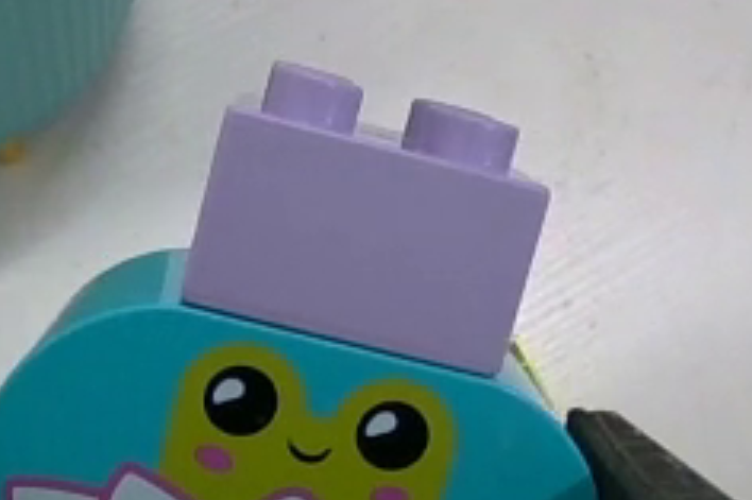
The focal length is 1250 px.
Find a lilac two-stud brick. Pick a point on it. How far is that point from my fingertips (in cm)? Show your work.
Where the fingertips would meet: at (298, 437), depth ~ 14.9 cm
Lilac two-stud brick: at (374, 205), depth ~ 11.5 cm
Ahead = object depth - fingertip depth = 11.5 - 14.9 = -3.4 cm
Right of the fingertips ~ 0.8 cm
Down from the fingertips ~ -2.5 cm
Total distance = sqrt(ahead**2 + right**2 + down**2) = sqrt((-3.4)**2 + 0.8**2 + (-2.5)**2) = 4.3 cm
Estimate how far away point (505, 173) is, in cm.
11.8
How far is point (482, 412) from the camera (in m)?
0.120
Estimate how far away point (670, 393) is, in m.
0.330
